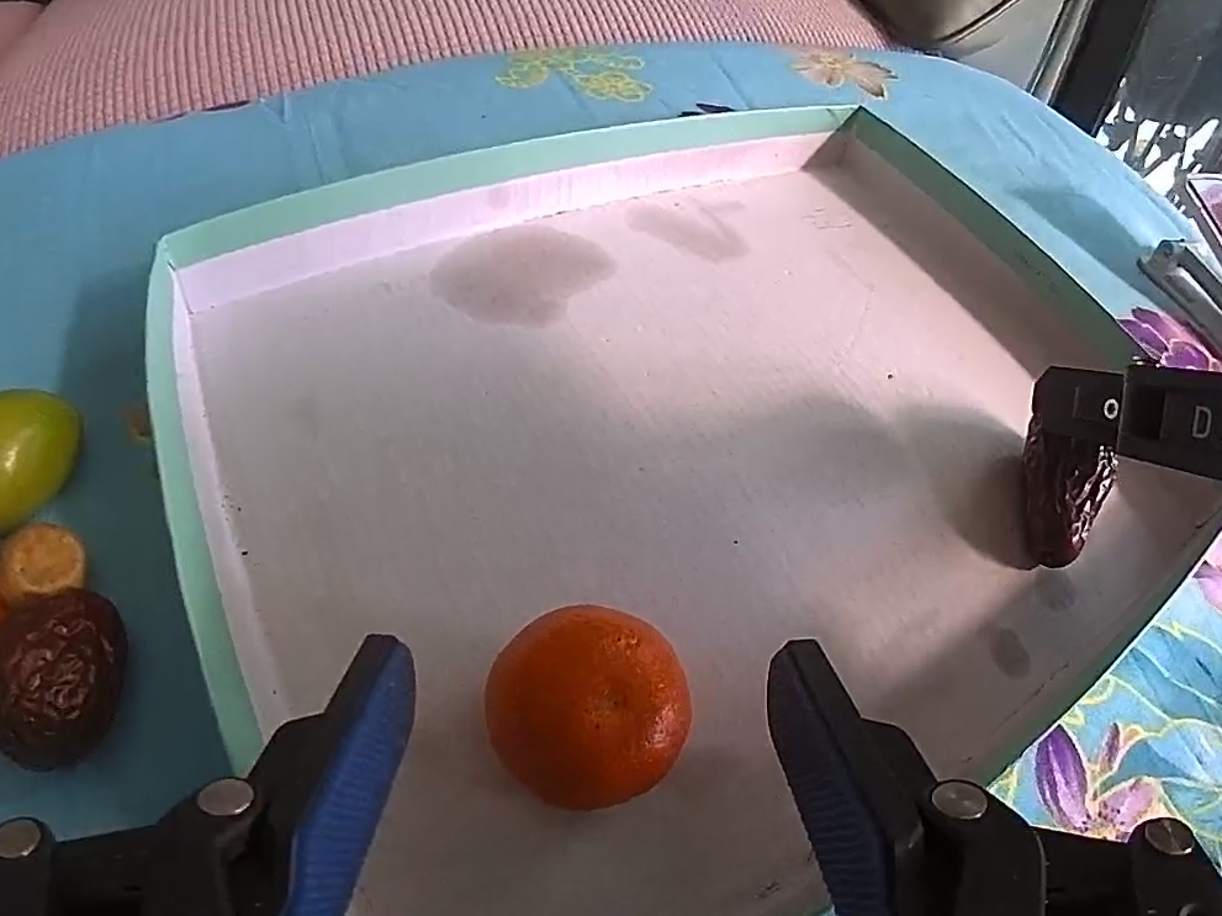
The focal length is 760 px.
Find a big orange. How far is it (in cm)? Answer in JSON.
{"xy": [587, 709], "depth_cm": 12.4}
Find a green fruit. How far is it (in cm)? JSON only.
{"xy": [5, 453], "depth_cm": 15.5}
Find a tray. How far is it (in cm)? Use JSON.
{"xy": [704, 375], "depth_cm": 21.8}
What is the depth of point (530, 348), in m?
0.219
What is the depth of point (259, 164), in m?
0.273
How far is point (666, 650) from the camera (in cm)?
13.7
